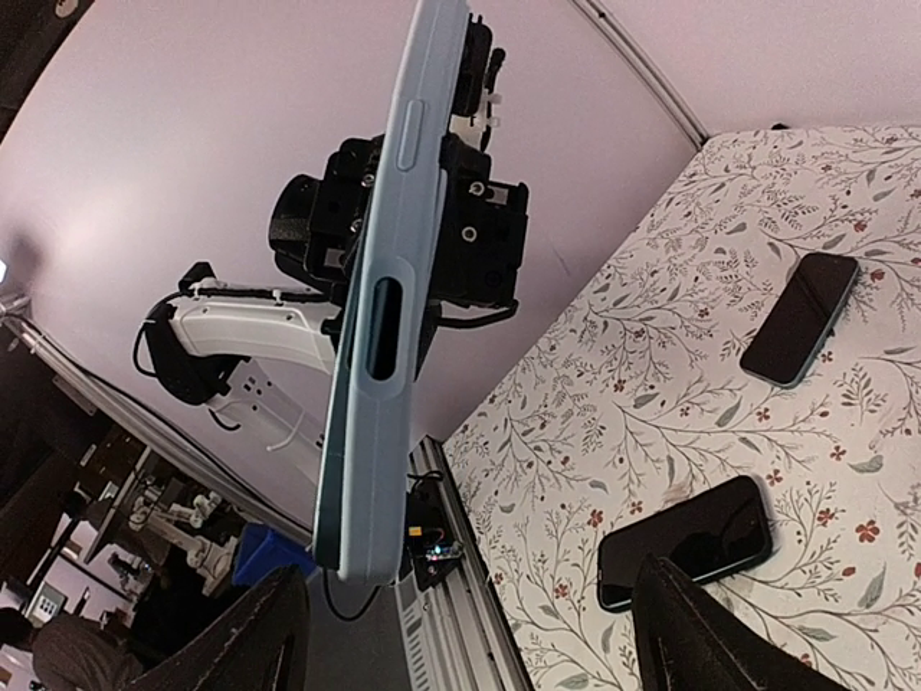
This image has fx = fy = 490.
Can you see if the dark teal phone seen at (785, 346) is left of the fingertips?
no
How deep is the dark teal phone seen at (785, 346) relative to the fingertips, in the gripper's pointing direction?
about 270 mm
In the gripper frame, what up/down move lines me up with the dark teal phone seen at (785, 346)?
down 72 mm
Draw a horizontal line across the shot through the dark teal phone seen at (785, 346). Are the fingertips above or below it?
below
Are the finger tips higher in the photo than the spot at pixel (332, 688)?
yes
